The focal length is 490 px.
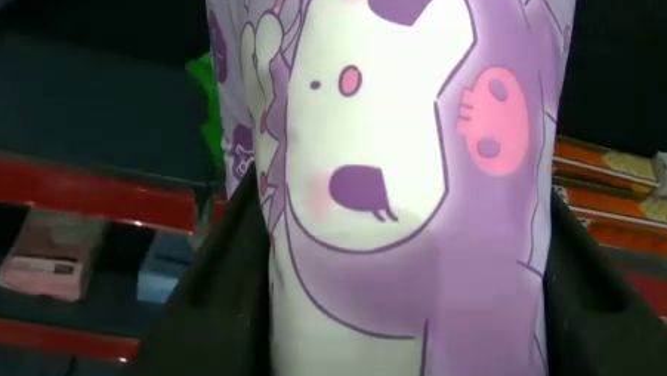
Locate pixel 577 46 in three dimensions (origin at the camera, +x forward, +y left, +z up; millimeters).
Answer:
(597, -304, 177)

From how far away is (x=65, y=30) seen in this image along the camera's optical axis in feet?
1.60

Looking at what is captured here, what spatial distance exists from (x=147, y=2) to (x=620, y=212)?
51.7 centimetres

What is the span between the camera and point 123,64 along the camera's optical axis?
476mm

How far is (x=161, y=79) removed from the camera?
472mm

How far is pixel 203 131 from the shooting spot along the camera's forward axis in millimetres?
431

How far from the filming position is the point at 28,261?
0.74 meters

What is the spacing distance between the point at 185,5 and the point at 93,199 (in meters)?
0.25

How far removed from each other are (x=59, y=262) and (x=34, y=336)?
114mm

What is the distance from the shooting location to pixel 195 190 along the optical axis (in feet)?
1.32

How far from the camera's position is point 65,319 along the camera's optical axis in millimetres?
733

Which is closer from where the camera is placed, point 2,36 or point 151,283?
point 2,36

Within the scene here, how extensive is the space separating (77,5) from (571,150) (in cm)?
52.1

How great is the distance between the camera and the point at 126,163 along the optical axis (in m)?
0.41

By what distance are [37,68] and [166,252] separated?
382 mm

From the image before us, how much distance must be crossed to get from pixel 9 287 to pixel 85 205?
452 millimetres

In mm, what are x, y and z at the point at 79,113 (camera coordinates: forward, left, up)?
(430, 223, 65)

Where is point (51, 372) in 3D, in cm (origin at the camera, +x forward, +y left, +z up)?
(101.0, 57.8, -37.7)

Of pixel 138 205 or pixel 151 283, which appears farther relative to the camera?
pixel 151 283

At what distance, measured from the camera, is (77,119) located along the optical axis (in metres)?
0.42
